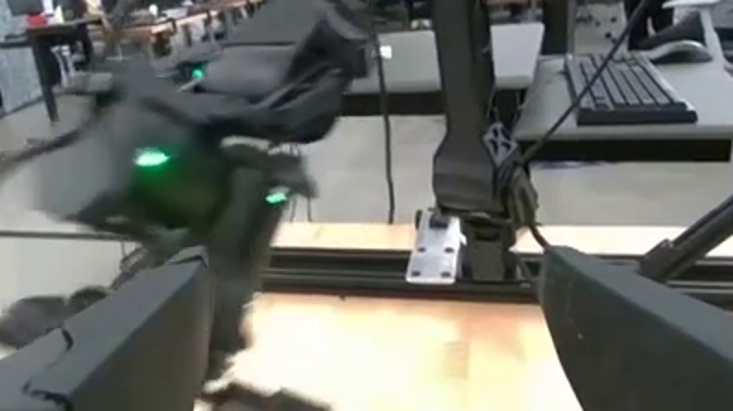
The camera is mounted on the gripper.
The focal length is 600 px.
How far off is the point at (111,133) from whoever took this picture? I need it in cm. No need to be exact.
25 cm.
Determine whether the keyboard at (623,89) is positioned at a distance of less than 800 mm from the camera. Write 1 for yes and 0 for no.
0
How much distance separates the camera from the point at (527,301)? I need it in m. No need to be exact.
0.61 m.
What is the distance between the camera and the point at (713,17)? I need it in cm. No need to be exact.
323 cm.
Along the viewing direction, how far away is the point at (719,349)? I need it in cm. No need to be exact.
7 cm.
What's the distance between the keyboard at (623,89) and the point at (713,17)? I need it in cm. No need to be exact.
278 cm.
